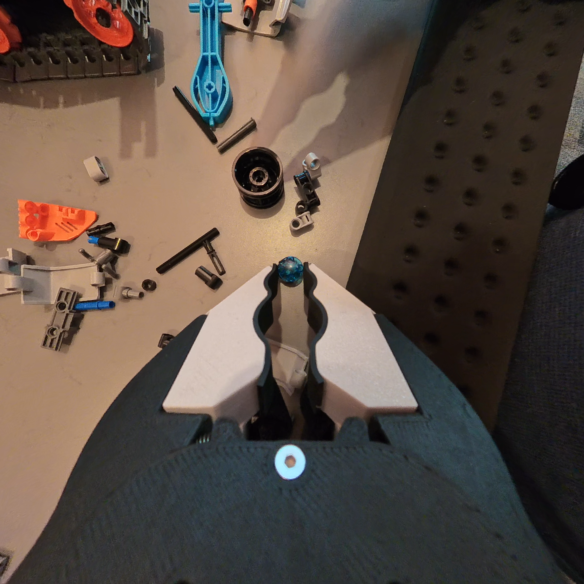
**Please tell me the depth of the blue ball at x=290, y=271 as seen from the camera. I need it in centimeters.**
About 15.0 centimeters.

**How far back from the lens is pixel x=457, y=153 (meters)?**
About 0.144 meters.

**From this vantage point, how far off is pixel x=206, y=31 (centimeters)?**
About 16.4 centimeters.

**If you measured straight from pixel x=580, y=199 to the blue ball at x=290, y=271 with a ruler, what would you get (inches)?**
About 6.5 inches.

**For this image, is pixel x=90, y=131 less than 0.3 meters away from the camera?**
Yes.

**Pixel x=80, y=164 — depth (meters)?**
About 0.167 meters.

